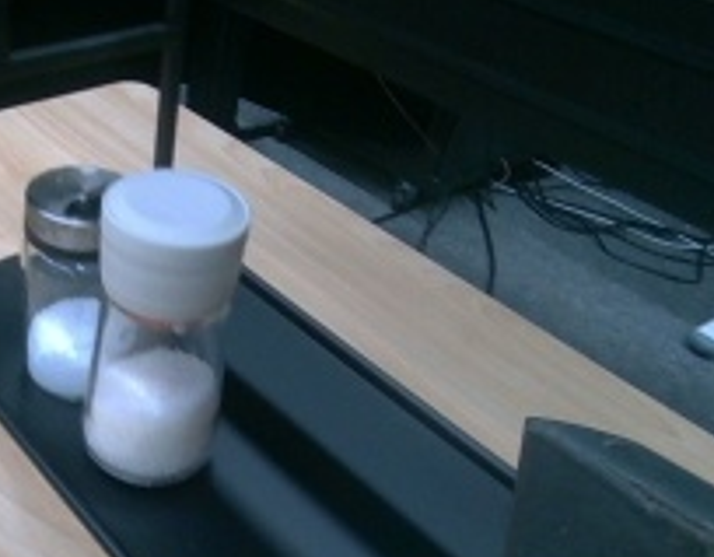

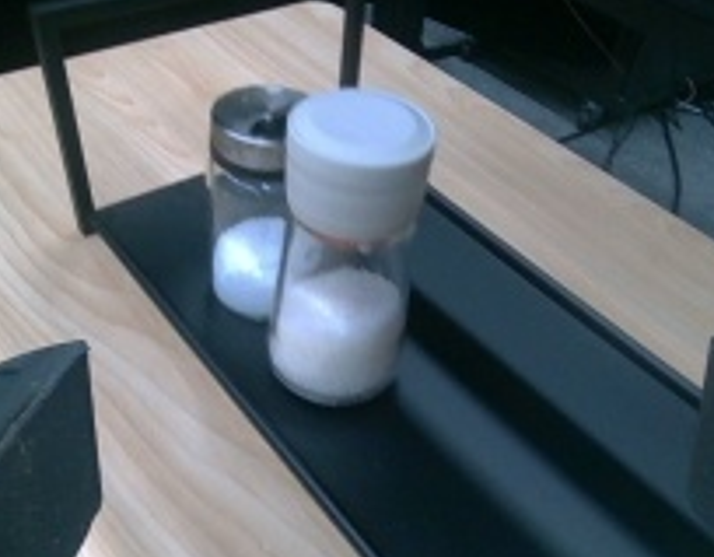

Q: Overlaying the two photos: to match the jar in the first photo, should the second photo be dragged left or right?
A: left
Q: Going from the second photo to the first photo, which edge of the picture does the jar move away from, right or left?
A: right
